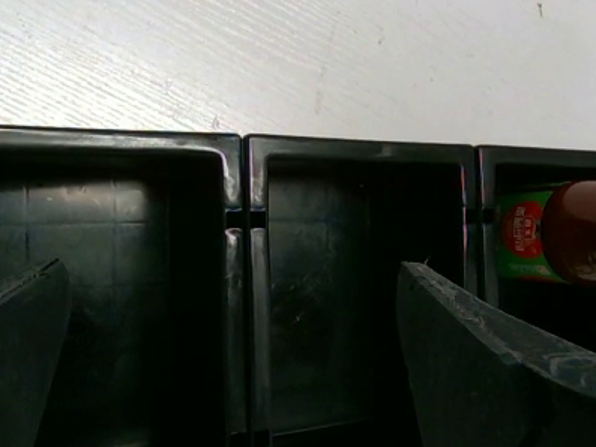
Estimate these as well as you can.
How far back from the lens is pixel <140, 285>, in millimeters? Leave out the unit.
293

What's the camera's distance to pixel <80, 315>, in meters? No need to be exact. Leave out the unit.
0.28

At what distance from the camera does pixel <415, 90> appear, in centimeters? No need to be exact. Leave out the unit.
37

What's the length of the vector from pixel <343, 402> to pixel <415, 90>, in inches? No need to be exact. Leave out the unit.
8

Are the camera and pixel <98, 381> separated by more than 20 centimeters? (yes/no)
Yes.

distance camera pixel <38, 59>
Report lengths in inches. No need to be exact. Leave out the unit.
11

